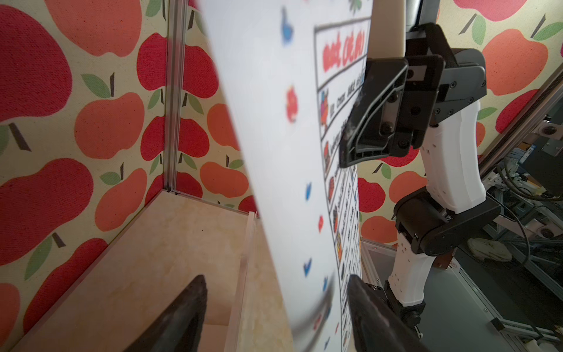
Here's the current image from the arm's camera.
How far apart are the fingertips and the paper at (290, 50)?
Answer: Something like 9.2 centimetres.
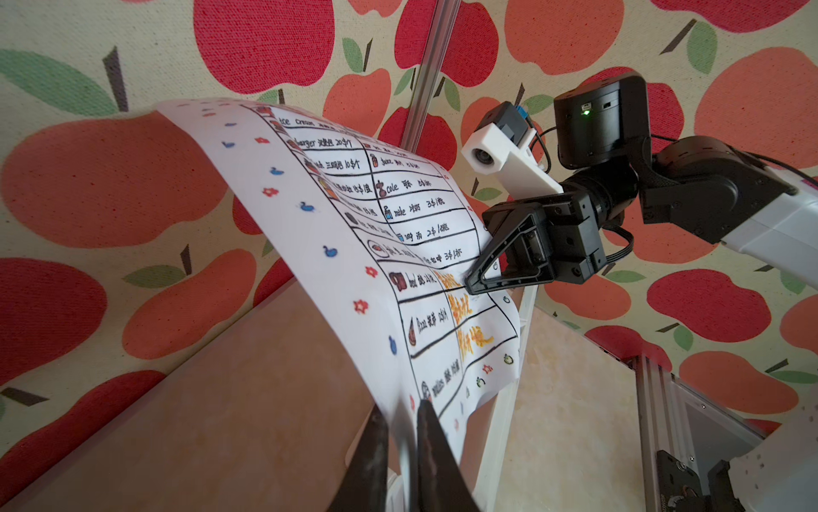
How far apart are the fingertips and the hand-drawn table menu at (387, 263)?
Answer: Something like 6.0 centimetres.
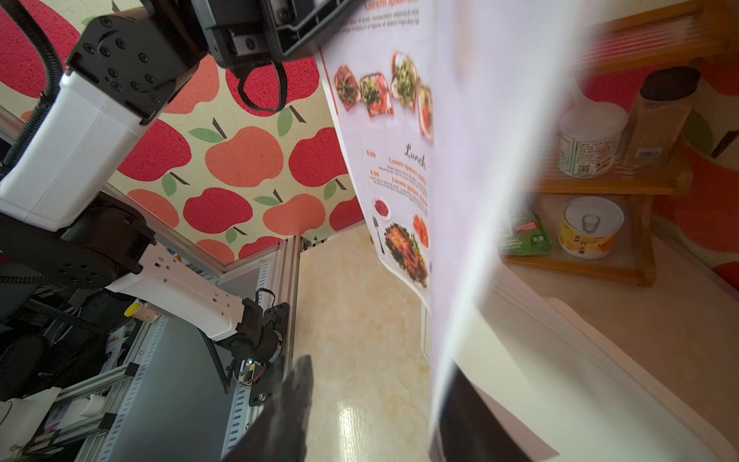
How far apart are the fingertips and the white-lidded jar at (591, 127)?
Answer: Something like 40.5 centimetres.
